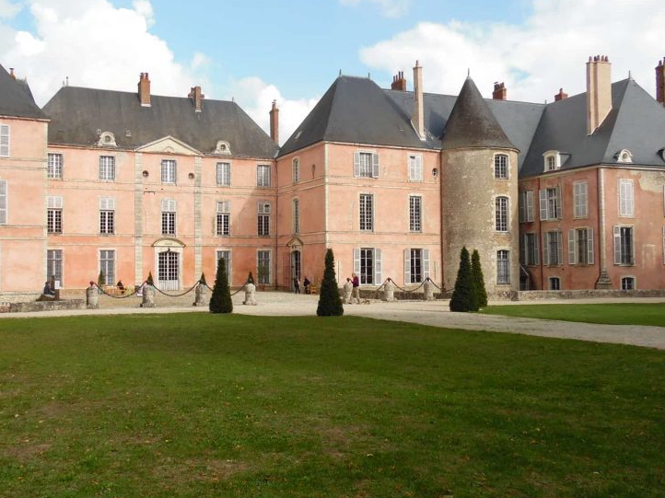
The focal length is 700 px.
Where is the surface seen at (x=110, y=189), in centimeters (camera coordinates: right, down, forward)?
(-1090, -295, 3398)

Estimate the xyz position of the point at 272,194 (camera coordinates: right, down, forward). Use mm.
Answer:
(-3270, -2935, 37764)

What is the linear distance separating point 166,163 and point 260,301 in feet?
39.1

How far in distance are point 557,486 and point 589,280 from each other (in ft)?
96.5

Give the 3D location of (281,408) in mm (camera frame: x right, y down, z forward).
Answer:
(-511, 1583, 6976)

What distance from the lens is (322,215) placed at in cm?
3208

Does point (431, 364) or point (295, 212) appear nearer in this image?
point (431, 364)

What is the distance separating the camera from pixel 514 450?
18.1 ft

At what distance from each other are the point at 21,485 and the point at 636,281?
31942mm

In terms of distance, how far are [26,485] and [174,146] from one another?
3209 centimetres

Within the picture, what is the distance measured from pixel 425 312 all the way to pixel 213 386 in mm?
13242

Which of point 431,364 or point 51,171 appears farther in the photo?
point 51,171

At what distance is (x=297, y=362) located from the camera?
10.1 meters

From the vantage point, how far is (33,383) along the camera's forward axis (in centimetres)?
836

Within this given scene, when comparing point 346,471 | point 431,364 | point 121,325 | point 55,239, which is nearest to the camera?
point 346,471

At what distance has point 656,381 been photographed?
834 cm

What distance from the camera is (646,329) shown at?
578 inches

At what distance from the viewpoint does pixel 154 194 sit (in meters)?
35.0

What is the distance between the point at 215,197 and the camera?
36413 millimetres

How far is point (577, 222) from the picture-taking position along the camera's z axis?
1302 inches

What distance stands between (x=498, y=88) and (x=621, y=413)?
1390 inches

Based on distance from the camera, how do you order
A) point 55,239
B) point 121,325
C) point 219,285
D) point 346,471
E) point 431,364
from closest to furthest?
point 346,471, point 431,364, point 121,325, point 219,285, point 55,239
